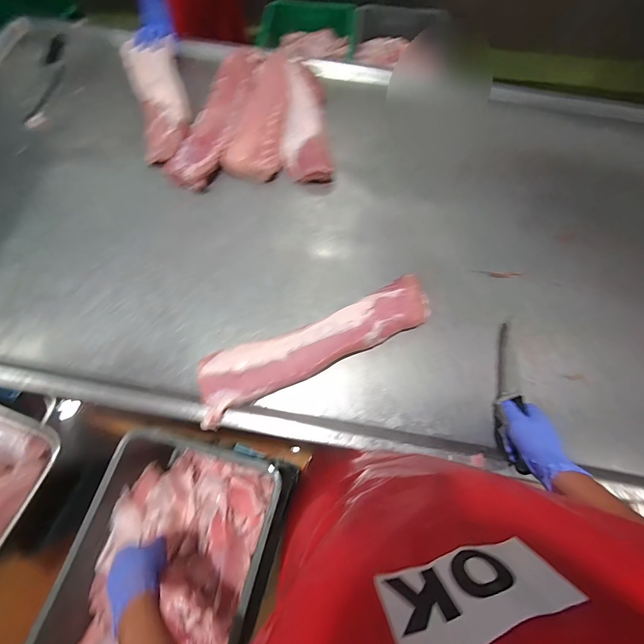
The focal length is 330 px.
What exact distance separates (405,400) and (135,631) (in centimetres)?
53.2

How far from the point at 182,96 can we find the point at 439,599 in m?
1.168

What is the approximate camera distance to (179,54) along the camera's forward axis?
1019 millimetres

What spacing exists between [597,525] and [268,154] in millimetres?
920

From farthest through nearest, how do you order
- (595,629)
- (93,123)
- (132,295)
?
(93,123) → (132,295) → (595,629)

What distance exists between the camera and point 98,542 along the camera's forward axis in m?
0.672

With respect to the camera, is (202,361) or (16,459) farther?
(16,459)

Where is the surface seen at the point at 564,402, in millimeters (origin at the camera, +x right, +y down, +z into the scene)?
(507, 169, 686)

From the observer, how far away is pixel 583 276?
799mm

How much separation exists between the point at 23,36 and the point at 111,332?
102.8 centimetres

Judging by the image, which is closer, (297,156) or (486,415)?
(486,415)

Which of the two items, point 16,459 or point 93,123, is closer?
point 16,459

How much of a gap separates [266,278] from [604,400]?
30.75 inches

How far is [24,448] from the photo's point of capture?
78.8cm

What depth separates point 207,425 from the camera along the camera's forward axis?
61.0cm

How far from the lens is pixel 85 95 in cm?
98.8

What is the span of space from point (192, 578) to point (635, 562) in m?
0.749

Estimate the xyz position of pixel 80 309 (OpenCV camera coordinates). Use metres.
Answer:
(-0.535, -0.028, 0.725)

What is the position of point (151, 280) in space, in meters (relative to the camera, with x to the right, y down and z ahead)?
(-0.393, -0.096, 0.756)

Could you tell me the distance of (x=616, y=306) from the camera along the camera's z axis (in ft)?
2.525

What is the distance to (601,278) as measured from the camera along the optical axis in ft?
2.678

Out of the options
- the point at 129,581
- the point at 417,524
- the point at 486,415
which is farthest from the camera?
the point at 486,415

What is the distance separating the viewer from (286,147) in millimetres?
876
